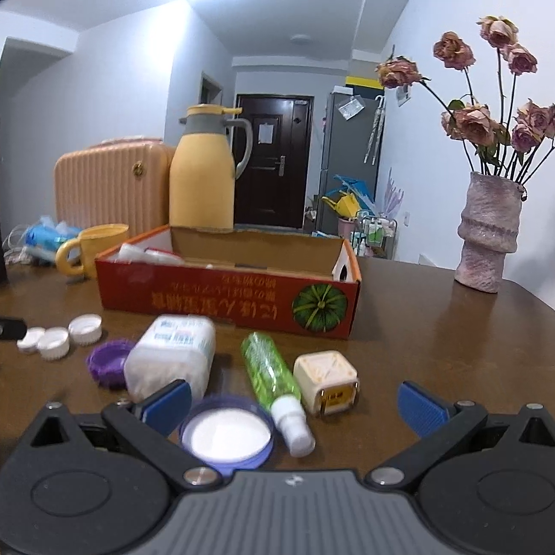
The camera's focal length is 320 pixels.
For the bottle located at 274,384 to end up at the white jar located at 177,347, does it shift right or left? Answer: left
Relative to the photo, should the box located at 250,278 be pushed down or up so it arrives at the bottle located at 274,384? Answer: down
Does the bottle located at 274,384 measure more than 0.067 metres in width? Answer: no
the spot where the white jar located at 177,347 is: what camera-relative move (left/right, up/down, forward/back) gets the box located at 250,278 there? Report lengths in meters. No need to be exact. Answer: left: 0.05 / down: 0.06 / back: 0.10
